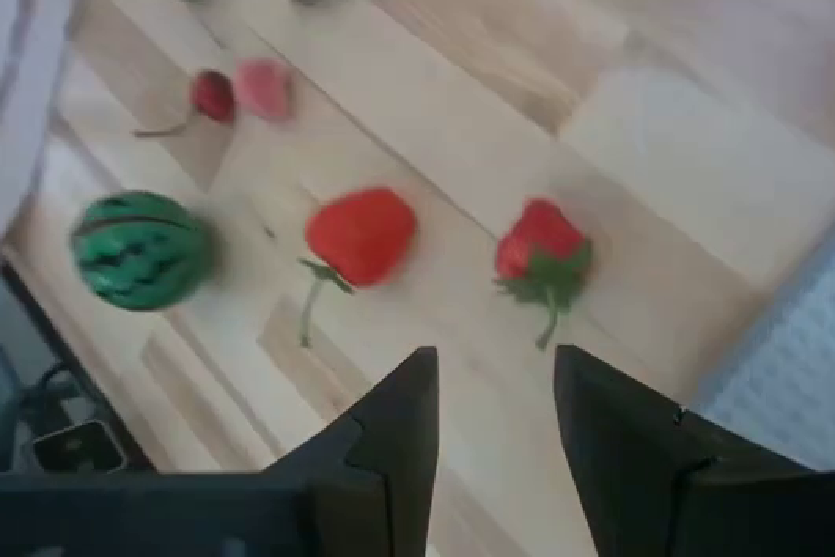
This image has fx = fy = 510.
> If the gripper and the green striped ball were listed in the camera's left-to-right order, would the green striped ball come last?
no
> Is it true that the green striped ball is anywhere but the right half of the image?
yes
> If someone blew on the red strawberry at (211, 93) from the side facing away from the middle of the photo, which way would it drift in the image, left or right?
right
